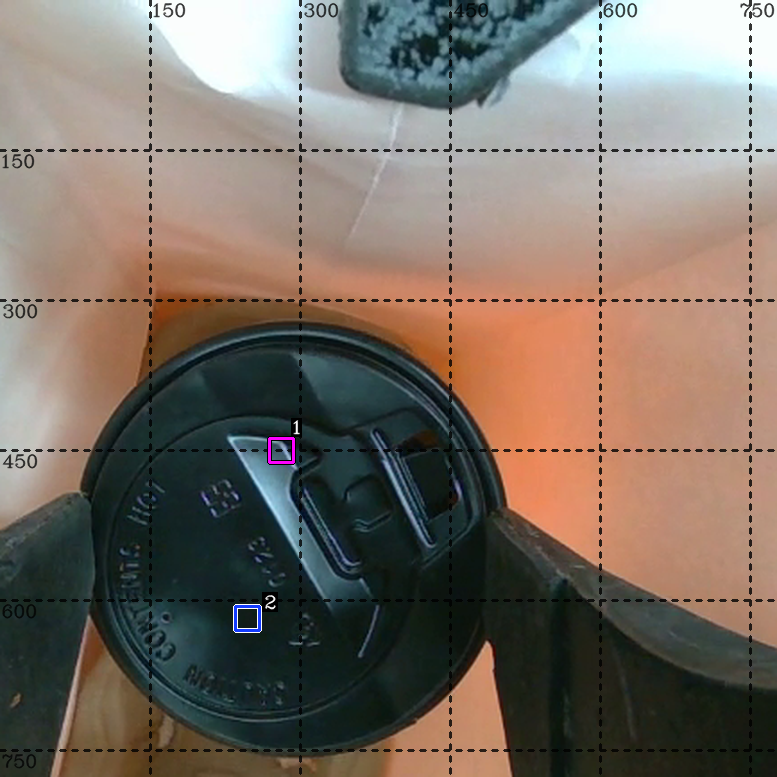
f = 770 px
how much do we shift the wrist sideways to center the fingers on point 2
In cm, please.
left: 0.7 centimeters
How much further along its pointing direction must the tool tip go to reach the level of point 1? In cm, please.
0.8 centimeters
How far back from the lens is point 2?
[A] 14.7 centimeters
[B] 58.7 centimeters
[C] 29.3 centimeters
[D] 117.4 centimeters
A
